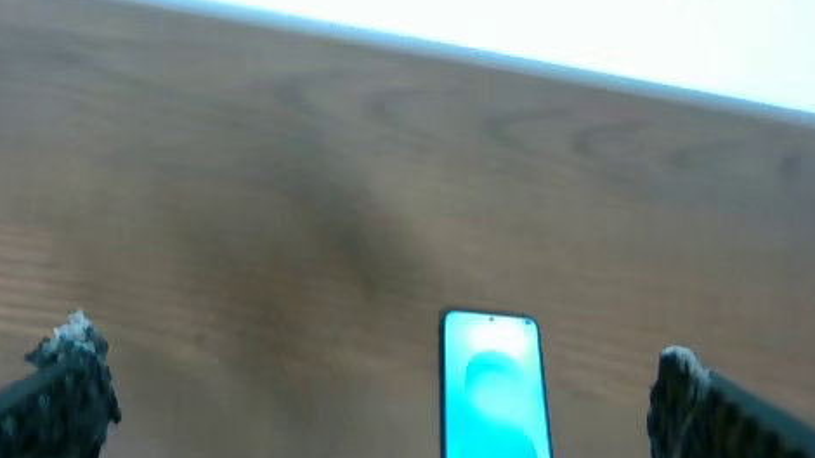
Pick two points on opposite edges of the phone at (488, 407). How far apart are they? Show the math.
Real size ≈ 7.7 cm
Endpoints: (441, 407), (547, 407)
Apparent size = 547 − 441 = 106 px
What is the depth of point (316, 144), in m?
0.485
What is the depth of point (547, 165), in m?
0.527
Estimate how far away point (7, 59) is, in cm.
46.8
